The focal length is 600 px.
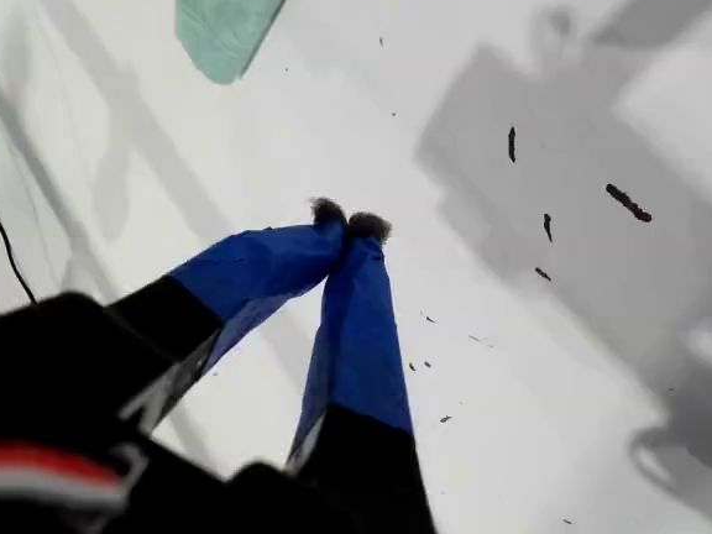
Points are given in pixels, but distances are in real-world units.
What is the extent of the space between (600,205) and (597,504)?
4.33 inches

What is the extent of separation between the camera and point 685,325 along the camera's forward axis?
0.187 meters

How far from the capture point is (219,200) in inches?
12.26

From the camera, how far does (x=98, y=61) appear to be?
14.26 inches

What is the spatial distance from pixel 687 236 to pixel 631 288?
2.3cm

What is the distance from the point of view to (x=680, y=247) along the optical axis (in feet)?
0.596

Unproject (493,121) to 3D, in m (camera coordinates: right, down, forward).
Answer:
(0.046, -0.048, 0.204)

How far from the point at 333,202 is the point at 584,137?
0.344ft

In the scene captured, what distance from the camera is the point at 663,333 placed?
192 millimetres

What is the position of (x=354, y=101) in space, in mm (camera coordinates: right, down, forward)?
(-1, -64, 236)

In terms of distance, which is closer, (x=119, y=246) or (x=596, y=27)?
(x=596, y=27)

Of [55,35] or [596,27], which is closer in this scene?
[596,27]

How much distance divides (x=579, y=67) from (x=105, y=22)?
27.3 cm

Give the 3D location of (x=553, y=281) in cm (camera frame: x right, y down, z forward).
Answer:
(6.7, 0.5, 20.8)

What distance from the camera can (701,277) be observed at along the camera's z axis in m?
0.180

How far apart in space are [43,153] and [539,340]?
1.368 feet

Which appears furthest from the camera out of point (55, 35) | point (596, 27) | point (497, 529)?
point (55, 35)

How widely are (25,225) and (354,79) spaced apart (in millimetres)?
433

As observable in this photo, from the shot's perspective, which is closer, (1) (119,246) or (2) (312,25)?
(2) (312,25)

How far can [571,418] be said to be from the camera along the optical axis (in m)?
0.219

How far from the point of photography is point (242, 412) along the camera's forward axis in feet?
1.184

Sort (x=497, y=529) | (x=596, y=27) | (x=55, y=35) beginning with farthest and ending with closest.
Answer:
(x=55, y=35), (x=497, y=529), (x=596, y=27)

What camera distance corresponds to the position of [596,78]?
181mm
